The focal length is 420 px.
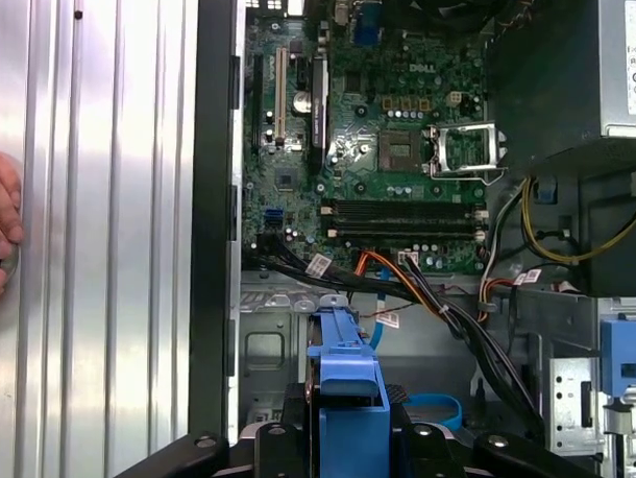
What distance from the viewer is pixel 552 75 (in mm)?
324

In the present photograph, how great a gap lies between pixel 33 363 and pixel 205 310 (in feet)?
0.89

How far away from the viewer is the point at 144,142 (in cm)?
40.4

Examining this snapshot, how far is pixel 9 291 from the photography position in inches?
15.17

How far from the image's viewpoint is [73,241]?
39.3 centimetres

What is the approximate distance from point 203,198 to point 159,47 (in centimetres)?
26.4

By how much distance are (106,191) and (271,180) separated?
6.34 inches

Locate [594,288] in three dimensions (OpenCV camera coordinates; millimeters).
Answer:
(273, 49, 404)

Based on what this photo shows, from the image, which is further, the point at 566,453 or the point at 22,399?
the point at 22,399

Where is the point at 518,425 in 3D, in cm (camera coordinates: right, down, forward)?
(17.3, 16.1, 35.2)

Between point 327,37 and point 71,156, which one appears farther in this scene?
point 71,156

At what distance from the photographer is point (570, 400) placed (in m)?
0.26

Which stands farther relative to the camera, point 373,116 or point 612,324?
point 373,116

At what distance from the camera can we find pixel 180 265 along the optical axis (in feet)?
1.31

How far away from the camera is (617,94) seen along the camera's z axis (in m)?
0.28

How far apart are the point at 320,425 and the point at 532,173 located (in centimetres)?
35.2

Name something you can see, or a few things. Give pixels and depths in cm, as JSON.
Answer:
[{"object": "motherboard", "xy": [370, 144], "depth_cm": 40.5}, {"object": "counter", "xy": [109, 197], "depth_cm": 39.8}]

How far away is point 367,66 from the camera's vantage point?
410 millimetres
